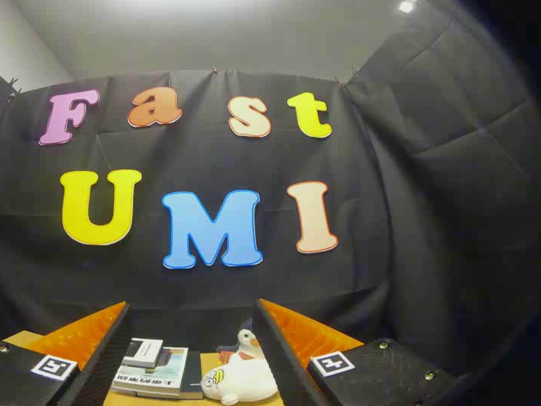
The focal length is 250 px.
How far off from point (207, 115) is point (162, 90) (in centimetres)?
27.3

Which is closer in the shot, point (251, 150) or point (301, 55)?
point (251, 150)

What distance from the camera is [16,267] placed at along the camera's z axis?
1.824 ft

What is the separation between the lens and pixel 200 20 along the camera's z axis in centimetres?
163.7

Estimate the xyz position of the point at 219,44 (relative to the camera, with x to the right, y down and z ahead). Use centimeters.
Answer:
(-35.0, -178.3, 195.3)

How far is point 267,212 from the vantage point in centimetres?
93.0

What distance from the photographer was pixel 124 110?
880 mm

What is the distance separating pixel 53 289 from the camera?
60.6cm

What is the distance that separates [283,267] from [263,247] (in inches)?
4.47

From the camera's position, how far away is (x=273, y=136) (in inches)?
40.30

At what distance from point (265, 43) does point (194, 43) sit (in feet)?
2.281

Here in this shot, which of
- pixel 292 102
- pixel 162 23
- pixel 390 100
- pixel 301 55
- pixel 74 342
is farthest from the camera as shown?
pixel 301 55

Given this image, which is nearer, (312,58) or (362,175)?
(362,175)

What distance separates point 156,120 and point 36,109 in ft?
2.193

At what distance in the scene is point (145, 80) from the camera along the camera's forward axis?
0.960 metres

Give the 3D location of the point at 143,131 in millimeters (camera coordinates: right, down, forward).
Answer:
(-494, -341, 879)

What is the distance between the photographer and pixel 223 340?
0.778m

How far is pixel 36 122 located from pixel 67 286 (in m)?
0.893

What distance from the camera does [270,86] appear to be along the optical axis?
1.117 meters

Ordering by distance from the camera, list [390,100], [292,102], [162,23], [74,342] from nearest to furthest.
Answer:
1. [74,342]
2. [390,100]
3. [292,102]
4. [162,23]

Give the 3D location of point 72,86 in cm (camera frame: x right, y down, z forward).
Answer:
(-92.5, -71.0, 82.6)

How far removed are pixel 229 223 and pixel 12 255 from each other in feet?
2.981
